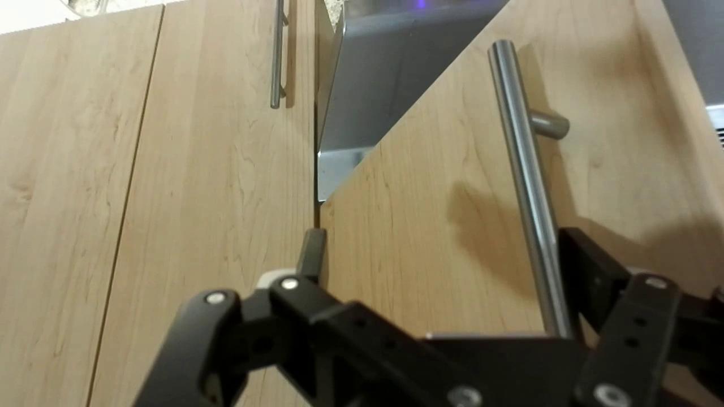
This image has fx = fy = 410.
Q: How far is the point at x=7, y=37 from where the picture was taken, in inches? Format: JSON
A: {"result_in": 28.3}
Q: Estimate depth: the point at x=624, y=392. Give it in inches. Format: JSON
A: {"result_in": 2.7}
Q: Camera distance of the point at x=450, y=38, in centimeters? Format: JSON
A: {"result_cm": 40.2}
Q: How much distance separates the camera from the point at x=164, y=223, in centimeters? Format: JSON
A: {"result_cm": 52.2}
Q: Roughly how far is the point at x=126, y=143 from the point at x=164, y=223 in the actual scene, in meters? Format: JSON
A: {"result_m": 0.149}
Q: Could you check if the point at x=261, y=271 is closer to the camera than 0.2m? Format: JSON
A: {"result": false}
